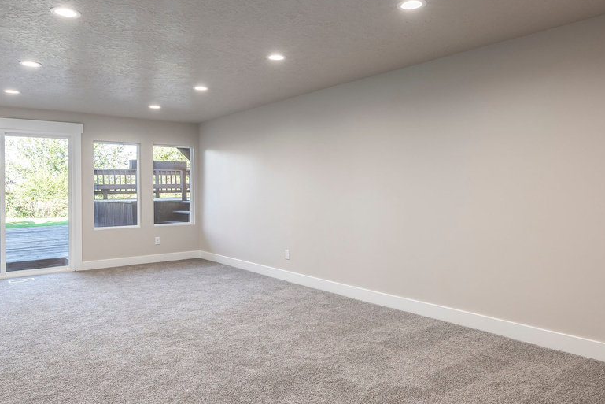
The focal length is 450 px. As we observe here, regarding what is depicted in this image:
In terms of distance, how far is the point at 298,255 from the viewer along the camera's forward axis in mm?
5677

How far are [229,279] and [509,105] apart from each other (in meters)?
3.78

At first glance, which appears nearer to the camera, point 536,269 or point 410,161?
point 536,269

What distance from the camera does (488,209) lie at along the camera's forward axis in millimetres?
3825

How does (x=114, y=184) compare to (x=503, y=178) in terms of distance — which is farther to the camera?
(x=114, y=184)

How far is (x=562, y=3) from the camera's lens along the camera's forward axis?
293cm

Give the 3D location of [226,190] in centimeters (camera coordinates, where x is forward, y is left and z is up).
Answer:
(693, 119, 19)

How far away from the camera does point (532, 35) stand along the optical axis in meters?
3.52

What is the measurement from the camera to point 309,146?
5.47 metres

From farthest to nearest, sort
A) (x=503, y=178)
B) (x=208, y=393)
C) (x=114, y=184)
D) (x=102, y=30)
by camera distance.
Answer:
(x=114, y=184) > (x=503, y=178) > (x=102, y=30) > (x=208, y=393)

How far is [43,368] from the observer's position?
9.68 ft

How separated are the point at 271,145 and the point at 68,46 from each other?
2.99 metres

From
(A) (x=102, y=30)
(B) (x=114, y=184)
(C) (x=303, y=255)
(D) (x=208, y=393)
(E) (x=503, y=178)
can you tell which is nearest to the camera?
(D) (x=208, y=393)

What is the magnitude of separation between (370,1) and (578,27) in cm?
160

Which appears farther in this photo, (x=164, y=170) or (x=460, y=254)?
(x=164, y=170)

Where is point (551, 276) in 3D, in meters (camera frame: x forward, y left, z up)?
(3.47, -1.84, -0.55)

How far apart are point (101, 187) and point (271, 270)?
2.98 metres

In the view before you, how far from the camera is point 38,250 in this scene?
23.7ft

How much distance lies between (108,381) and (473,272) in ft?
9.71

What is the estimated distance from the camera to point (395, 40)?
356 centimetres

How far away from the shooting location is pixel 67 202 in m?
6.39

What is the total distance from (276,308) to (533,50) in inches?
124

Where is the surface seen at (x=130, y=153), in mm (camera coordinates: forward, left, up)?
(6971, 2751, 765)
